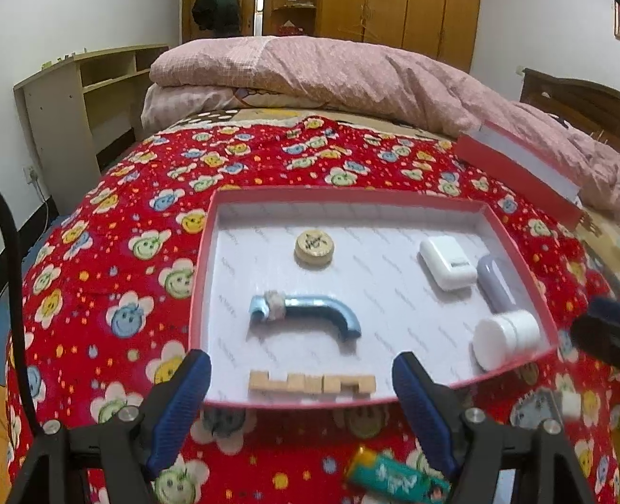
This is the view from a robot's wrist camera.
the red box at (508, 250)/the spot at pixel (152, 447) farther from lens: the red box at (508, 250)
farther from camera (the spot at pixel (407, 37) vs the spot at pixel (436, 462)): the spot at pixel (407, 37)
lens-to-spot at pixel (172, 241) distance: 240 millimeters
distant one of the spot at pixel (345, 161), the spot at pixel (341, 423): the spot at pixel (345, 161)
